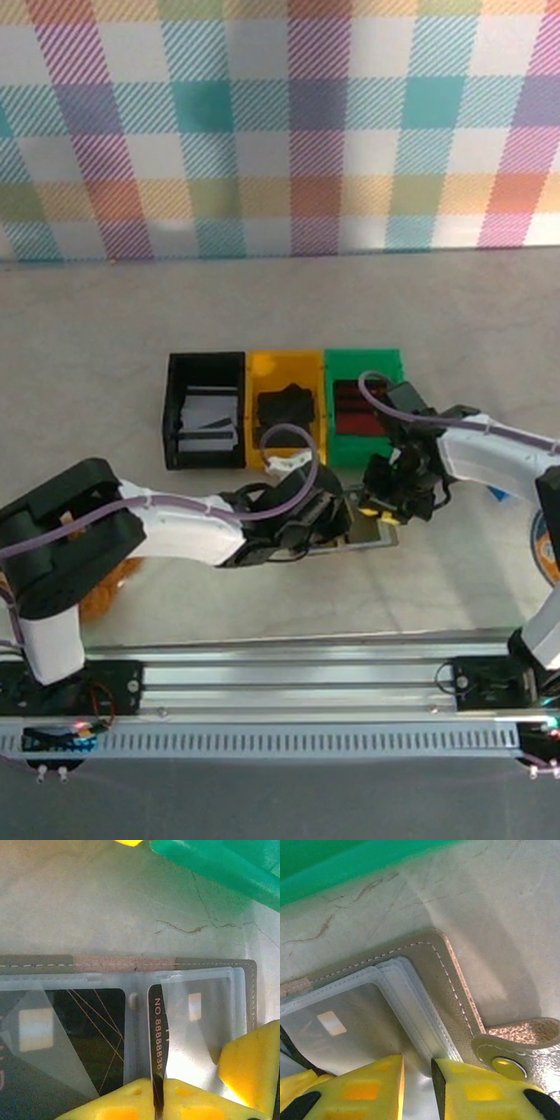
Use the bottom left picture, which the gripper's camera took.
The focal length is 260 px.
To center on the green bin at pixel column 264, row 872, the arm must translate right.
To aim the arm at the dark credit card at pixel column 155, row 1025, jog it 1 mm left and 25 mm up.
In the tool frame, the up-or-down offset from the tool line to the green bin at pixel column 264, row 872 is 72 mm up.
